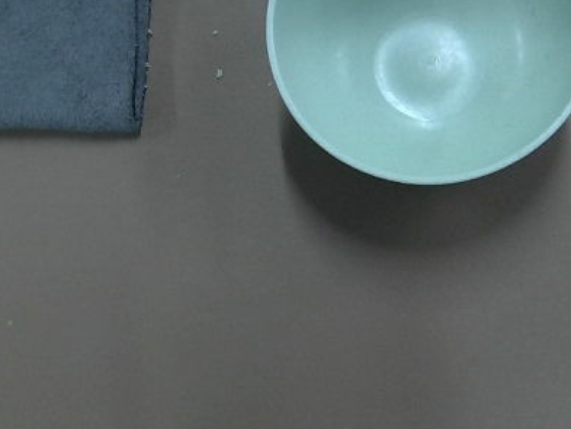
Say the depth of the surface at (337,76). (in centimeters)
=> 31 cm.
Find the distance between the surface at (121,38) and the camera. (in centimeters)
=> 34 cm.
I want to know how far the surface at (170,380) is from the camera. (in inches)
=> 13 in.
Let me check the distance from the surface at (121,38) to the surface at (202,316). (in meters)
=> 0.14 m.
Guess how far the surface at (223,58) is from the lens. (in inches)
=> 14 in.
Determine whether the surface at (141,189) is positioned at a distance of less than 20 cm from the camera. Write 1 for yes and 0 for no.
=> 0
